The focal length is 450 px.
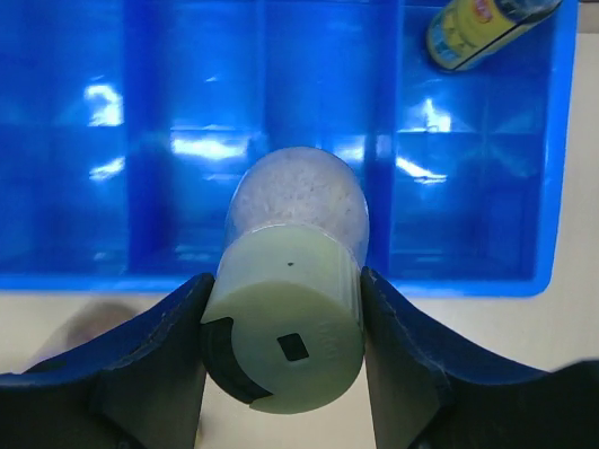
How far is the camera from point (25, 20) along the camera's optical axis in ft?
0.97

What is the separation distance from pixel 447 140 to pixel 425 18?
0.09m

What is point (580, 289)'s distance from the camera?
1.134 ft

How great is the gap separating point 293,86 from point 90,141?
15.1cm

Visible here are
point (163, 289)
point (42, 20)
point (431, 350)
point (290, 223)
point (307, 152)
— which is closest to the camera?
point (431, 350)

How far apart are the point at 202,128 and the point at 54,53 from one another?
0.376 ft

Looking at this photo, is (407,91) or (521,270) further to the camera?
(407,91)

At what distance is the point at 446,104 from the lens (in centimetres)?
32.1

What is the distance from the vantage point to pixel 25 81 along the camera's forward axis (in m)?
0.30

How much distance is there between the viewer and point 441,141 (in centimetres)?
32.5

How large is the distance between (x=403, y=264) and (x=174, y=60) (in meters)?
0.21

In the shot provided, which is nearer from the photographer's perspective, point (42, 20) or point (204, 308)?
point (204, 308)

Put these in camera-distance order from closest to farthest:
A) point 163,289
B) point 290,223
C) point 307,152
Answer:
point 290,223, point 307,152, point 163,289

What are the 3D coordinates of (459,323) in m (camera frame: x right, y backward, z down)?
(0.126, -0.347, 0.077)

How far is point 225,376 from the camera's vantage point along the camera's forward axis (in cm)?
12.6

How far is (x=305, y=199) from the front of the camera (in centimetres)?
16.1

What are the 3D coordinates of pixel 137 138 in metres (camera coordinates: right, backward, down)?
(-0.104, -0.286, -0.055)

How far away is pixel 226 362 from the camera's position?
0.12 metres

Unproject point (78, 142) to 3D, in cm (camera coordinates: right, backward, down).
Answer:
(-15.9, -32.0, -5.9)

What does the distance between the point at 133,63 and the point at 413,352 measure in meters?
0.26

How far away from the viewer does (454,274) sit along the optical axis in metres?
0.27

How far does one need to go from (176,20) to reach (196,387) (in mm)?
271

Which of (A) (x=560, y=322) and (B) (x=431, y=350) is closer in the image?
(B) (x=431, y=350)
